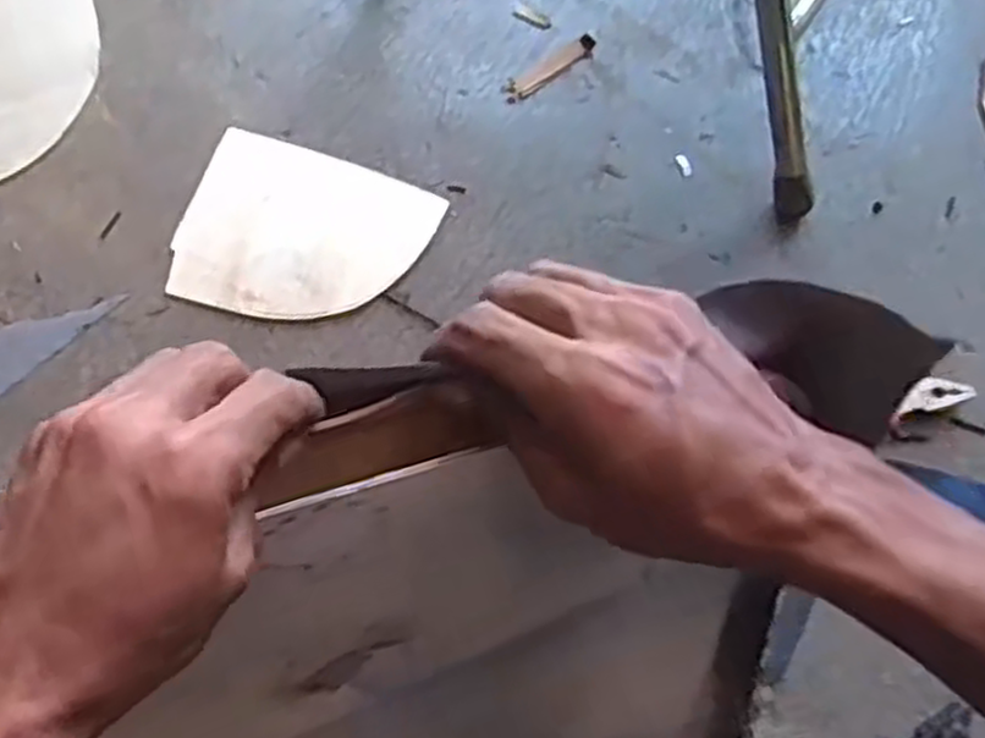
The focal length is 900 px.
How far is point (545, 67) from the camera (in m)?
0.78
